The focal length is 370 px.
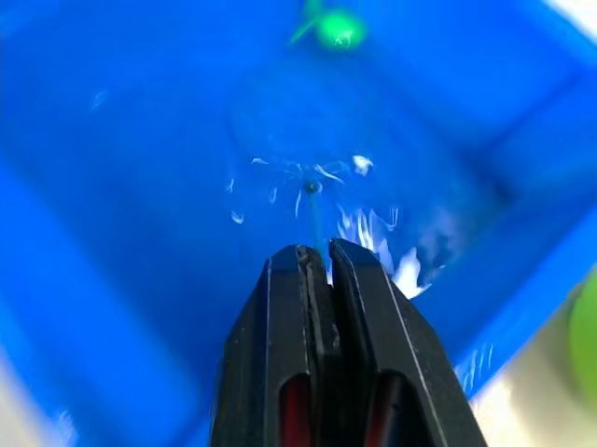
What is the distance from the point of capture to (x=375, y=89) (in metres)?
0.179

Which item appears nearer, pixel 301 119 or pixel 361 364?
pixel 361 364

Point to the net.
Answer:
(313, 200)

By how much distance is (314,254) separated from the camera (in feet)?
0.267

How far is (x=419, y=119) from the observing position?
0.175 meters

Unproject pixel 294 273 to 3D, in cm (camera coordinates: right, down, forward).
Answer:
(-0.1, 1.0, 7.2)

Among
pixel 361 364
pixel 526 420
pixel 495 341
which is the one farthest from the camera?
pixel 526 420

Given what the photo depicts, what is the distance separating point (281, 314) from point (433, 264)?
107 millimetres

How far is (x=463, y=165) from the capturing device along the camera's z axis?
0.563 ft

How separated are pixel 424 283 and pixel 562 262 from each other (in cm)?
5.2

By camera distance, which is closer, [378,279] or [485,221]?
[378,279]

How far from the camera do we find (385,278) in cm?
7.0

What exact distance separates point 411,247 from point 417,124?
0.202 feet

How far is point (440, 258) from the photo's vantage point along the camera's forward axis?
15.3cm

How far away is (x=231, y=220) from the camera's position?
0.494 feet

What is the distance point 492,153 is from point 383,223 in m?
0.062

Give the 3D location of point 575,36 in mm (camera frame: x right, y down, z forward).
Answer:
(99, -66, 129)

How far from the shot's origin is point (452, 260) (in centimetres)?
15.2
